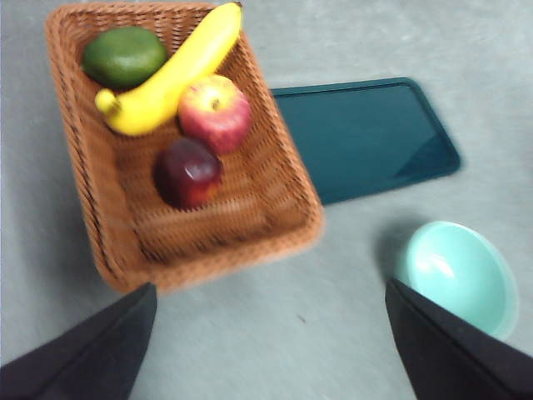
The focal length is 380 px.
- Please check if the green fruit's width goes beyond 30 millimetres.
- yes
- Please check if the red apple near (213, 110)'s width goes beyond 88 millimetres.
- no
